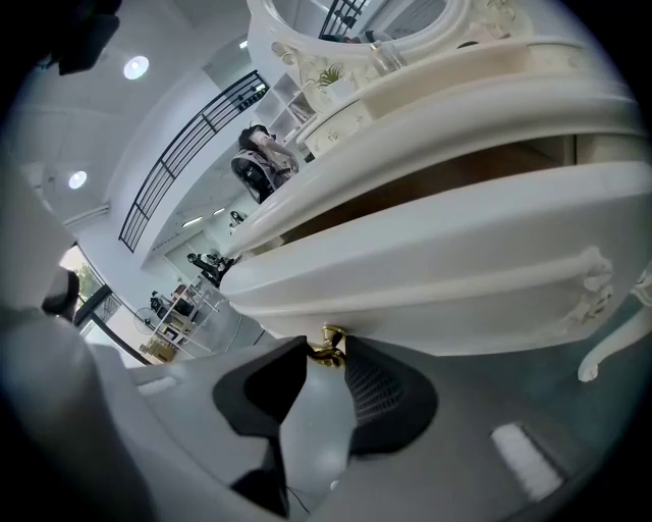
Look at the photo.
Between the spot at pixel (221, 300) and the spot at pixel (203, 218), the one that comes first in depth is the spot at pixel (221, 300).
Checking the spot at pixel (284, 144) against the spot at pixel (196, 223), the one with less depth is the spot at pixel (284, 144).
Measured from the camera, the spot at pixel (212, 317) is 2.5 m away.
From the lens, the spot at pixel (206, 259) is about 2.7 m away.
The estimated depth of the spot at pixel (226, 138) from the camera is 2.5 m.
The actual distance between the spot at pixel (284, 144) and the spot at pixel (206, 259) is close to 2.6 m.
